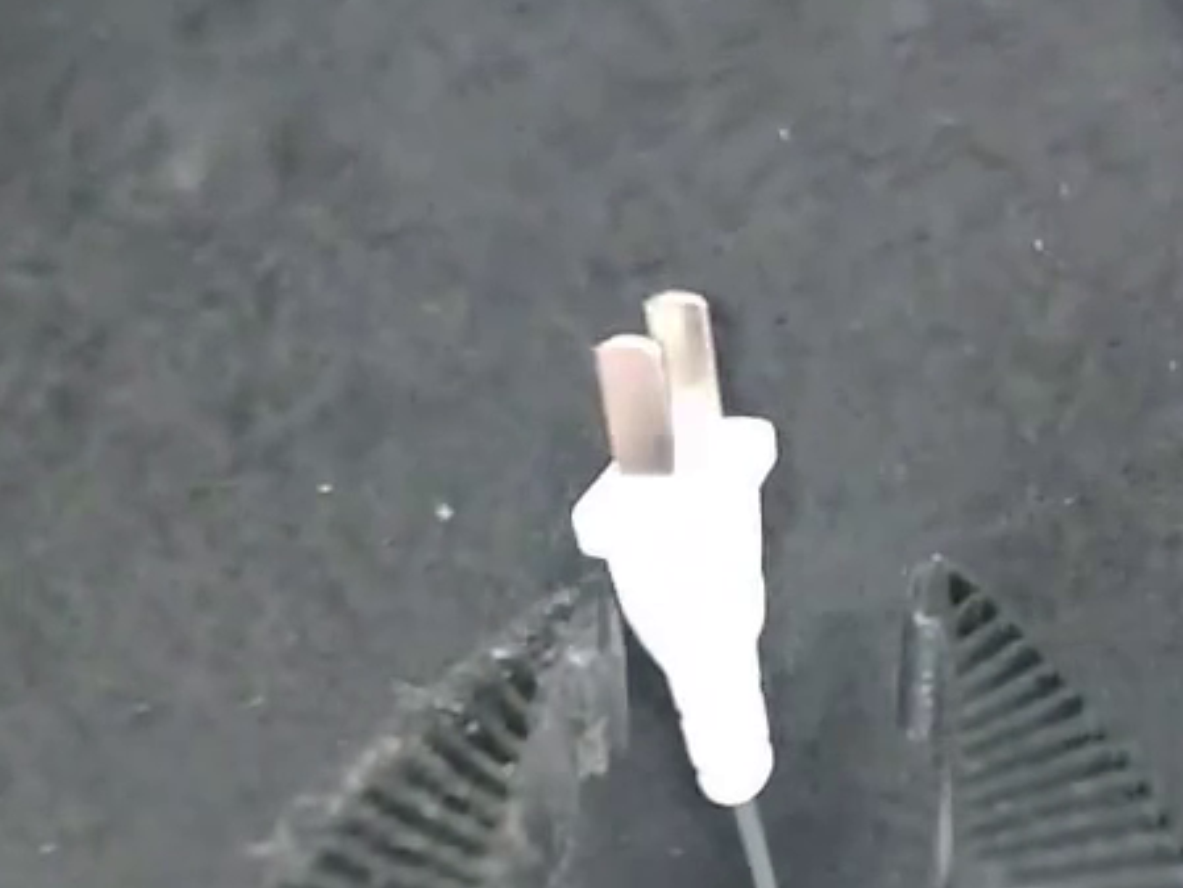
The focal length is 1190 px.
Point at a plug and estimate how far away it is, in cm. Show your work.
Pixel: (670, 515)
Opposite edges: (580, 547), (759, 550)
Span in pixels = sqrt((759 - 580)^2 + (550 - 547)^2) = 179 px
Physical span: about 1.9 cm
Distance from the camera = focal length * physical span / span in pixels = 1190 * 1.9 / 179 = 12.6 cm
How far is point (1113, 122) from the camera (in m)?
0.13
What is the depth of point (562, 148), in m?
0.12
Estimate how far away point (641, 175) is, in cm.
11.8
